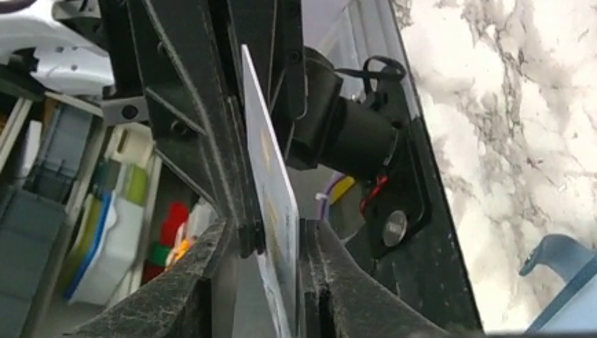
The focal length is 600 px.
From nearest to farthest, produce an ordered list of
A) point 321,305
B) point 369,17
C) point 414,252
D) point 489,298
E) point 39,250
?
point 321,305 → point 489,298 → point 414,252 → point 369,17 → point 39,250

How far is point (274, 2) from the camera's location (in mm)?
180

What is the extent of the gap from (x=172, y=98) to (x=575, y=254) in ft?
0.753

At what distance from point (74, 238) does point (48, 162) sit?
1.196 ft

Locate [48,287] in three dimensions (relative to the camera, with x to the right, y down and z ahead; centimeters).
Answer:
(-86.3, 41.0, 205.9)

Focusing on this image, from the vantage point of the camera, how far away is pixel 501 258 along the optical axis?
0.377 metres

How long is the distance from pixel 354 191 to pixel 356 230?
0.044 meters

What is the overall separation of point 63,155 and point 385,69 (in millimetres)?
2144

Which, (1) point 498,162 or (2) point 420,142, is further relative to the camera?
(2) point 420,142

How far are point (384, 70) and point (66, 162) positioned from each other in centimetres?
211.5

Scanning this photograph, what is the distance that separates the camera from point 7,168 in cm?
239.0

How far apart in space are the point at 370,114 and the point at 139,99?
0.314 metres

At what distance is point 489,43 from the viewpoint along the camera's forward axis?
465 millimetres

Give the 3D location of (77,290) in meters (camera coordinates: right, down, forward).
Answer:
(-0.866, 0.477, 2.340)

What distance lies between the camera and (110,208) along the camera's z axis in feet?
7.687

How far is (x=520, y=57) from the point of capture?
0.425 metres

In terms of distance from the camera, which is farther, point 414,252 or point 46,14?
point 414,252

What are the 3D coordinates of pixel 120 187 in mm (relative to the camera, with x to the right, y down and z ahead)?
(-729, 75, 2439)

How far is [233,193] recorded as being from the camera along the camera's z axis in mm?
162

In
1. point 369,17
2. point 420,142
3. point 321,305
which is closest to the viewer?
point 321,305

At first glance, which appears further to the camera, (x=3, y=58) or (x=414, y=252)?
(x=3, y=58)

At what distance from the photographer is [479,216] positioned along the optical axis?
408 mm

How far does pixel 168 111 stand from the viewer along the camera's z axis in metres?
0.215
